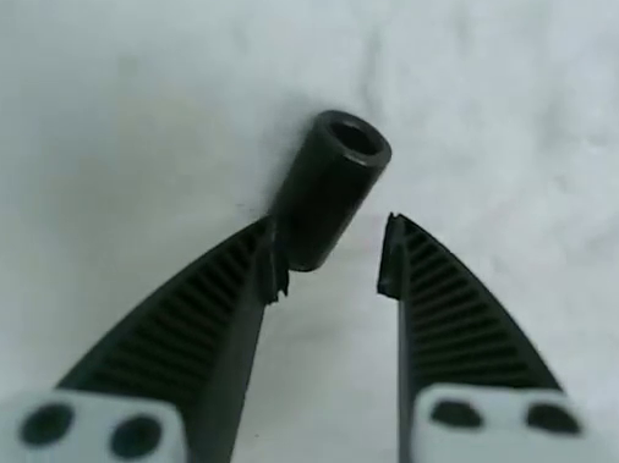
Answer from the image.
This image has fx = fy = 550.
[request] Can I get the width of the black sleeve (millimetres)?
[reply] 18 millimeters
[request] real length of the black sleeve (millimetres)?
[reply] 37 millimeters
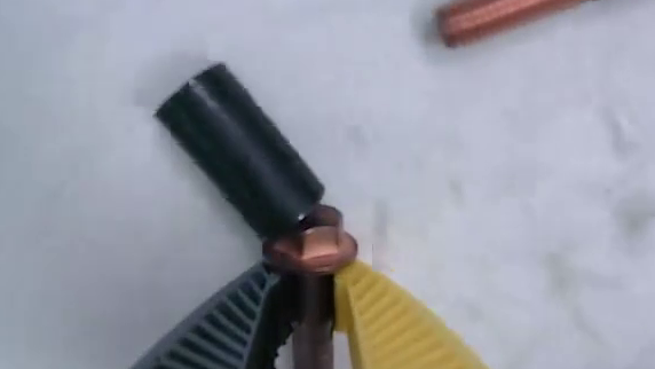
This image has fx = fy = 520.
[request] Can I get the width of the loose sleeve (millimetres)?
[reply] 19 millimeters
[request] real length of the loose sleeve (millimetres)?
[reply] 38 millimeters
